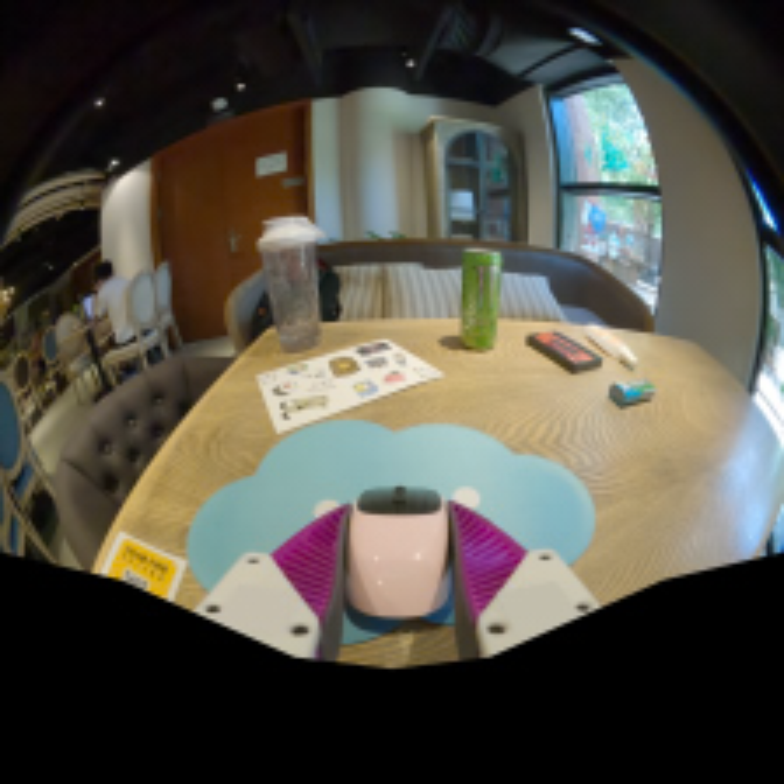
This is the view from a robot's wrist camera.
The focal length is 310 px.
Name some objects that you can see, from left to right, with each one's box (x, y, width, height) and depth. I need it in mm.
1. blue cloud-shaped placemat: [189, 420, 406, 224], 206 mm
2. white sticker sheet: [256, 340, 188, 94], 367 mm
3. clear plastic tumbler: [256, 217, 70, 137], 384 mm
4. striped cushion: [336, 266, 49, 56], 1310 mm
5. striped cushion: [385, 262, 182, 60], 1182 mm
6. glass door cabinet: [424, 119, 101, 123], 2058 mm
7. green can: [462, 248, 42, 102], 389 mm
8. black and red box: [528, 332, 74, 42], 423 mm
9. white pen: [584, 326, 53, 45], 456 mm

